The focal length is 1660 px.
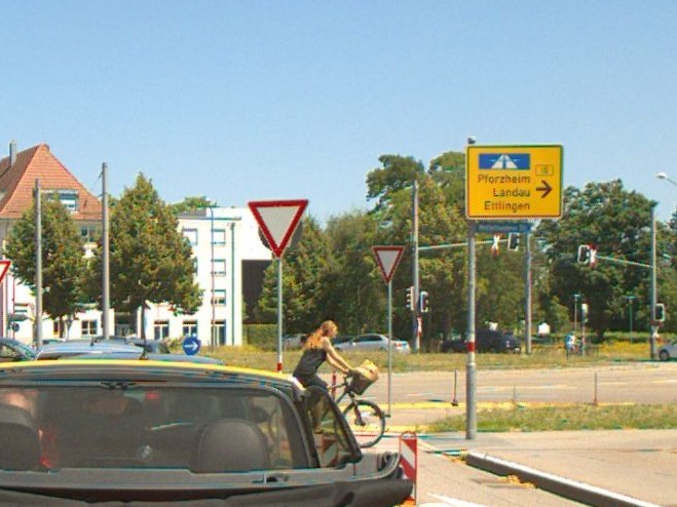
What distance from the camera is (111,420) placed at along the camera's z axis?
4588 millimetres

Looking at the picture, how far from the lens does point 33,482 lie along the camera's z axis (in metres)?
3.66

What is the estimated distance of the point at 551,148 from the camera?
1041 inches

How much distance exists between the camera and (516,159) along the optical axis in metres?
26.4

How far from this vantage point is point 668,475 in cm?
1785

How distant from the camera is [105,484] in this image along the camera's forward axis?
3.73 metres

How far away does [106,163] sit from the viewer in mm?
75878

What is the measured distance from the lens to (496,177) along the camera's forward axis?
1037 inches
